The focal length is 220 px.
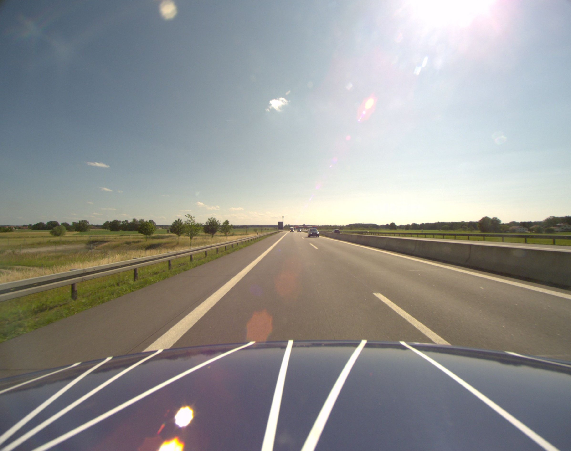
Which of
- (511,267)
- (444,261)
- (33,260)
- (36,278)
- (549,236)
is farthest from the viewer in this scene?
(33,260)

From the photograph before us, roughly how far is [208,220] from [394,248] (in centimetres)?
5856

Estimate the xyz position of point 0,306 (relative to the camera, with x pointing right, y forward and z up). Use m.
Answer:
(-4.69, 3.67, -1.33)

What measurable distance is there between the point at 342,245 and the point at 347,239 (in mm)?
6612

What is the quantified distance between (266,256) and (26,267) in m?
32.1

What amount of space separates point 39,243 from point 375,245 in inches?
3138

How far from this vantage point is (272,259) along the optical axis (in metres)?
12.0

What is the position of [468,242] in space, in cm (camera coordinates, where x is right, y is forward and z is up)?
(1882, 2173, -170)

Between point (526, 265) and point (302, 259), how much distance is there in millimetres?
8201

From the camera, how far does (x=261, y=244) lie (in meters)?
23.5

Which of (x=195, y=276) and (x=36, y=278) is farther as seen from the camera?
(x=36, y=278)

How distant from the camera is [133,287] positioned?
6.72 meters

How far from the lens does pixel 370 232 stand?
5447cm

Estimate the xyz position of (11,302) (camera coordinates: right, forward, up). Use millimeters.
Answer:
(-4710, 3817, -1321)

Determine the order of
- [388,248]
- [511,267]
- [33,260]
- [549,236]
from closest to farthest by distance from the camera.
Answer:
[511,267]
[388,248]
[549,236]
[33,260]

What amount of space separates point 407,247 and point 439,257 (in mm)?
2716

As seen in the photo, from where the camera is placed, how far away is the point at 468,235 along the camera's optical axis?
78.6ft

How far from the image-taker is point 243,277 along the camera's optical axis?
7890 mm

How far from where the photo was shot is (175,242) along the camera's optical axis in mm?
49211

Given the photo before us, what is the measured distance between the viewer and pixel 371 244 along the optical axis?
1739cm

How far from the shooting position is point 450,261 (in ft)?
27.9

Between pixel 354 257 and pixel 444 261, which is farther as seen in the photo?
pixel 354 257
